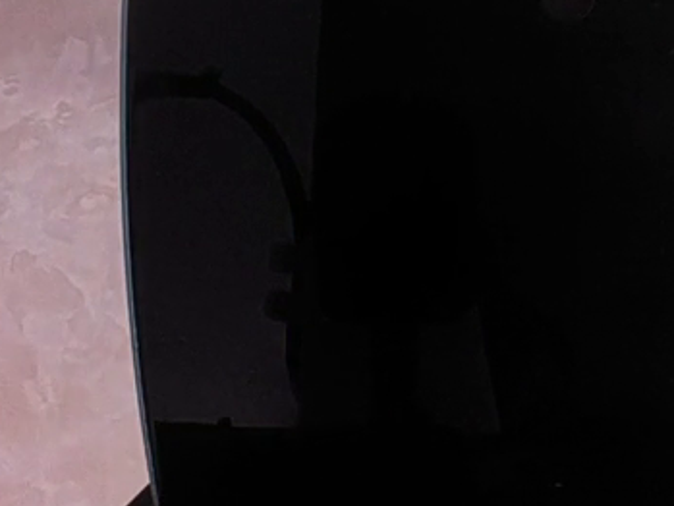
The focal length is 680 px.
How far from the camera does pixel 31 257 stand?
263 millimetres

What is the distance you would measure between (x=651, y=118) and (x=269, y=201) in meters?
0.045

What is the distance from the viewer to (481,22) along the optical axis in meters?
0.073

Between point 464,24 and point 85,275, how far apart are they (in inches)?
8.96

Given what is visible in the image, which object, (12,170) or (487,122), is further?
(12,170)

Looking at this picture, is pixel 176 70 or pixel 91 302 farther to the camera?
pixel 91 302

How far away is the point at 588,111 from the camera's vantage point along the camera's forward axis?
0.073m

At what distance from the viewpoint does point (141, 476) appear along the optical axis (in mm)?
261

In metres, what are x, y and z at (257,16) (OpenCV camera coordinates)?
(-0.010, -0.027, 0.077)

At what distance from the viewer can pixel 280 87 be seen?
0.253ft

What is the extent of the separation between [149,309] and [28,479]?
220 millimetres

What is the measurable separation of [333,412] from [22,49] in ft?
0.843

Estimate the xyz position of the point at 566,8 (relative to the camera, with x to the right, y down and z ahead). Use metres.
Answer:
(0.026, -0.028, 0.071)

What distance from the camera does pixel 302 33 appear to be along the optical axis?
0.076 metres

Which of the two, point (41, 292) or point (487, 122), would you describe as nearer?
point (487, 122)

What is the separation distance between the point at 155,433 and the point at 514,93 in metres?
0.060

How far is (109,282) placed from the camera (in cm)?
26.7

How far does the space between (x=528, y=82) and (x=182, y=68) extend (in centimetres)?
4.1

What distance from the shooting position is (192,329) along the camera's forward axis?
3.19 inches

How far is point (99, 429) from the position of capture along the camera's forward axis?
0.854 ft

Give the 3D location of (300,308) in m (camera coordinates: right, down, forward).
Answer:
(-0.004, 0.006, 0.079)
